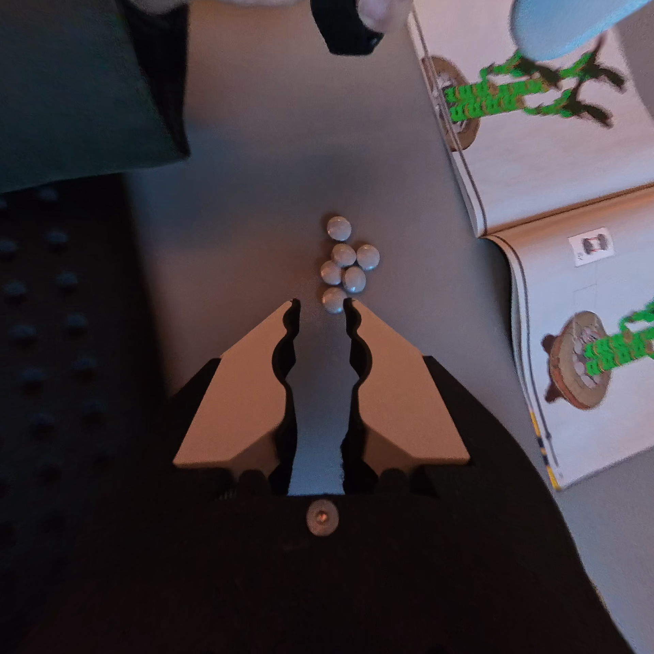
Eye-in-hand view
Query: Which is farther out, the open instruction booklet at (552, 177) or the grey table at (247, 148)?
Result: The open instruction booklet
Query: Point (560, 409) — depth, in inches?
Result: Around 7.7 in
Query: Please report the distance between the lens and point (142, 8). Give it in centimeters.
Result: Around 9.2 cm
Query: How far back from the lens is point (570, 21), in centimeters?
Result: Around 7.2 cm
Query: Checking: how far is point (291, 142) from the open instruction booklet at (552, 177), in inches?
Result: Around 7.5 in
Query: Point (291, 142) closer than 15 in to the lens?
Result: Yes
